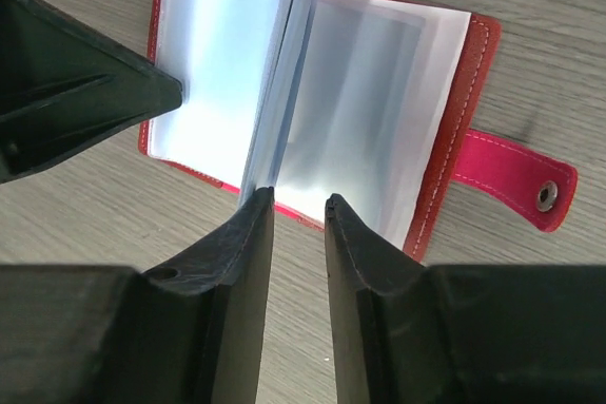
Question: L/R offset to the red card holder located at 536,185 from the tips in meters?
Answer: 0.081 metres to the right

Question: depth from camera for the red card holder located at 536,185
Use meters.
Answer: 0.139 metres

